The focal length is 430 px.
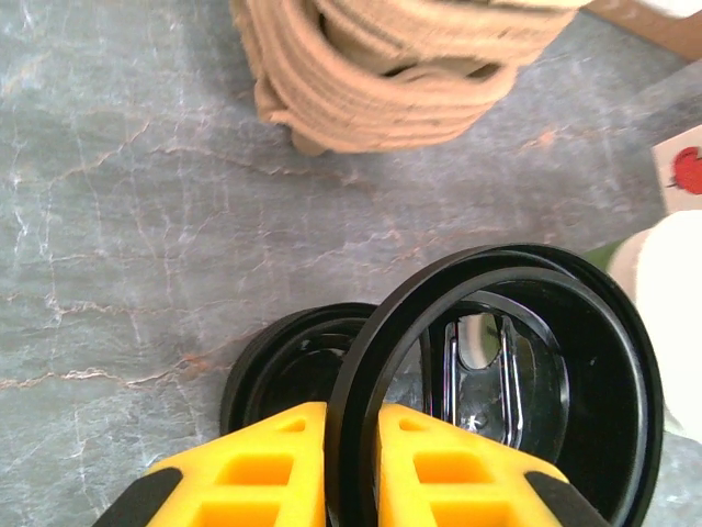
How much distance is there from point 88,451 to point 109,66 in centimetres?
17.0

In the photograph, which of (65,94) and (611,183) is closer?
(65,94)

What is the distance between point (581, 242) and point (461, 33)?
0.217 m

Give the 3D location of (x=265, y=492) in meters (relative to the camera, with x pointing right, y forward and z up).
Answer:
(-0.011, 0.059, -0.031)

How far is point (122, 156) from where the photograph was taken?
0.639 ft

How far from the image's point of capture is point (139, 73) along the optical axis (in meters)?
0.205

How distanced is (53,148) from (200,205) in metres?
0.065

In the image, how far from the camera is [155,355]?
7.25 inches

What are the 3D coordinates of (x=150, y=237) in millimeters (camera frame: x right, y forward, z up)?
(-87, 193, 12)

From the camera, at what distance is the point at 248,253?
0.208 meters

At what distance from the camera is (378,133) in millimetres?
170

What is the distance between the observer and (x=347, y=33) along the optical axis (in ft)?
0.436

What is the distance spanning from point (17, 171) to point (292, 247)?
0.121 m

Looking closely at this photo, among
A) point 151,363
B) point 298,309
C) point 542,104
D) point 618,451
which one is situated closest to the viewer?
point 618,451

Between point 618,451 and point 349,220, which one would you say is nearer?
point 618,451

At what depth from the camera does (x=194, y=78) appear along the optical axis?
0.704ft

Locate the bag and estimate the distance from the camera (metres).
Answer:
(682, 167), 0.326 metres

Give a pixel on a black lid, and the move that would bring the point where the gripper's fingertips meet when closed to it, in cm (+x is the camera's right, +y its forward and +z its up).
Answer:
(598,373), offset (6.7, 2.1, 0.5)

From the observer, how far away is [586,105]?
0.326 meters
